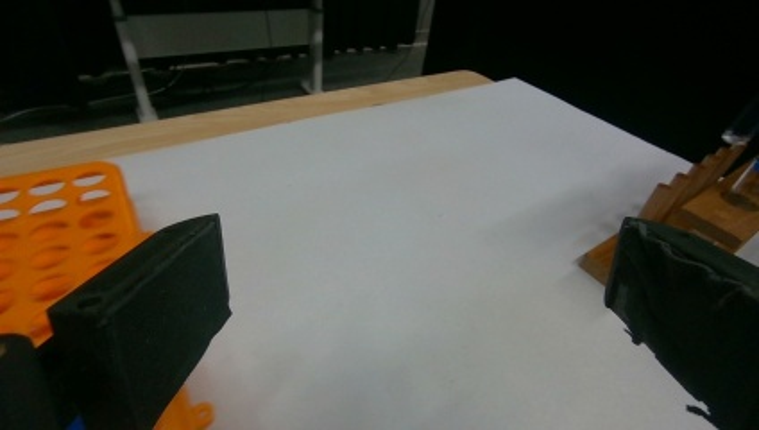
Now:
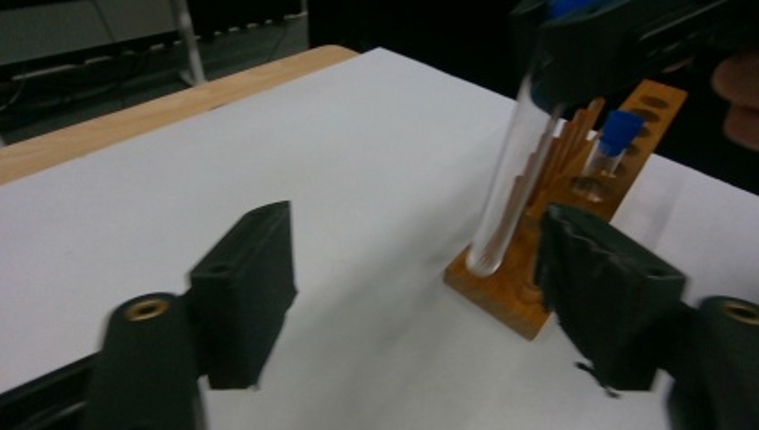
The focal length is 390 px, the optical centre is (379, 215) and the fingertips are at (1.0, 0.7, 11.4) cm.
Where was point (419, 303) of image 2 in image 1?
[553, 284]
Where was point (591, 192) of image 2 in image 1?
[738, 206]
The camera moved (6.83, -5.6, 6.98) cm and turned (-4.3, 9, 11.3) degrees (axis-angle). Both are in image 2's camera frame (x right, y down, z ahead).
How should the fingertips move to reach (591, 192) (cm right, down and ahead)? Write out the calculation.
Same point in image 1: (738, 206)
Lens distortion: small
Corrected for the turn = (738, 206) rotated by (4.3, -9, -11.3) degrees = (631, 122)
Shift in y = 122 - 192 = -70 px
Pixels from centre = 122 - 215 = -93 px
Depth = (focal length × move down - pixels from centre × move ahead) / shift = (390 × (-5.6) - (-93) × 6.98) / (-70) = (-2184 - (-649.14)) / (-70) = -1534.86 / (-70) = 21.9 cm
Right of the camera = (x - centre x) × depth / focal length = (591 - 379) × 21.9 / 390 = 11.9 cm
Down from the camera = (y - centre y) × depth / focal length = (192 - 215) × 21.9 / 390 = -1.3 cm
From the fingertips = (right, down, depth) - fingertips = (11.9, -1.3, 21.9) - (1.0, 0.7, 11.4) = (10.9, -2.0, 10.5) cm
Would closing now pinch that exact spot? no
